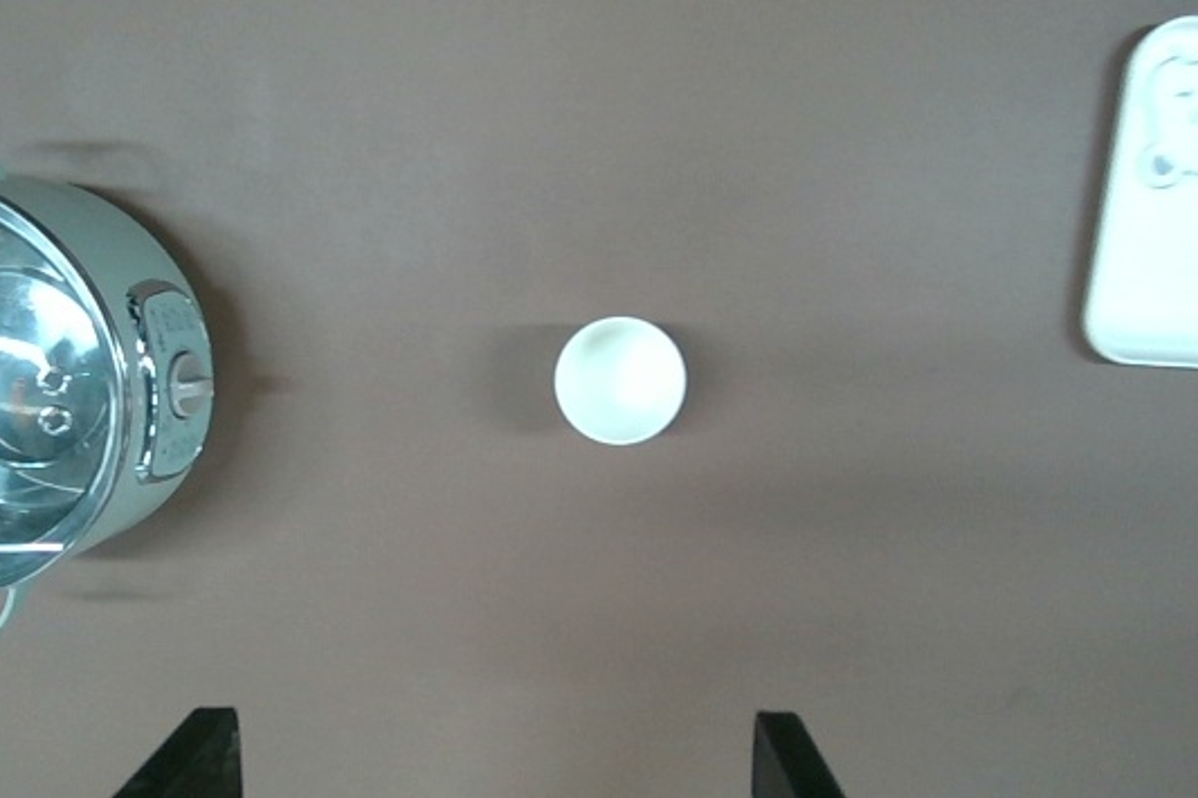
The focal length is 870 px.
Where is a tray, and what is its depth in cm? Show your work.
Position in the image: (1185, 243)
Edges: (1169, 21), (1169, 367)
Apparent size = 367 - 21 = 346 px
True size ~ 22.2 cm
Depth = focal length * true size / apparent size = 870 * 22.2 / 346 = 55.8 cm
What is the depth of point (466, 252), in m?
0.593
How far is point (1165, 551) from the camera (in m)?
0.621
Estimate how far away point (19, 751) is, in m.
0.670
